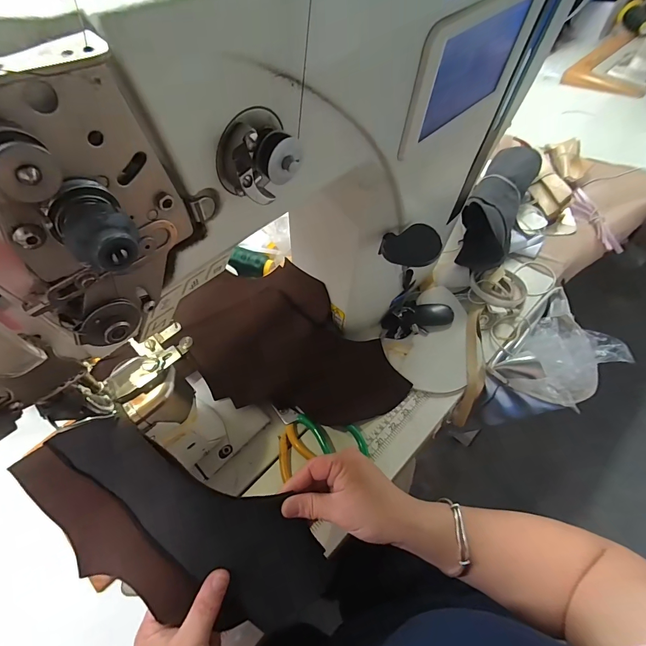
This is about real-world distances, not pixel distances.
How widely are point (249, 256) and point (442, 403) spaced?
1.240ft

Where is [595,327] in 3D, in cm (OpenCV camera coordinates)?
(131.8, 2.0, 171.4)

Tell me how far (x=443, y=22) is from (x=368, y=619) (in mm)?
605

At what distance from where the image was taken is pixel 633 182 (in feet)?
2.226

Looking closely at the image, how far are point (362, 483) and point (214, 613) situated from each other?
0.154 m

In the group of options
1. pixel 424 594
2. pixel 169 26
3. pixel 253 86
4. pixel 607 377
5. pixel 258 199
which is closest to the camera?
pixel 169 26

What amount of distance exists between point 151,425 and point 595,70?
4.180ft

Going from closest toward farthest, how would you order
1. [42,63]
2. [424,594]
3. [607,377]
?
[42,63]
[424,594]
[607,377]

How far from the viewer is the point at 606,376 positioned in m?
1.179

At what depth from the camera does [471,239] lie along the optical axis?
53.8cm

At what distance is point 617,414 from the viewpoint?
1.130m

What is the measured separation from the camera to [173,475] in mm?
278

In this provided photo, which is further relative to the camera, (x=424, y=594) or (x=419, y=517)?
(x=424, y=594)

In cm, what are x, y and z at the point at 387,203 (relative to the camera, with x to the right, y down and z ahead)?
(5.9, -10.9, 31.8)

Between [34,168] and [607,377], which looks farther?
[607,377]

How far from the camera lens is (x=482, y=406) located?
53.1 cm

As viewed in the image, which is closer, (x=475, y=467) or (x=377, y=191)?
(x=377, y=191)

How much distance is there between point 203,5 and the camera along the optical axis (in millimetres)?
115

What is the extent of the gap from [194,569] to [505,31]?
0.477 m

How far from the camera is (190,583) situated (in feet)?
0.913

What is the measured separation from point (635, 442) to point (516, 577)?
1111 millimetres

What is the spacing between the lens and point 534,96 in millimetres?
976

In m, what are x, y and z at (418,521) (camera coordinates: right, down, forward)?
(0.083, 0.173, 0.302)
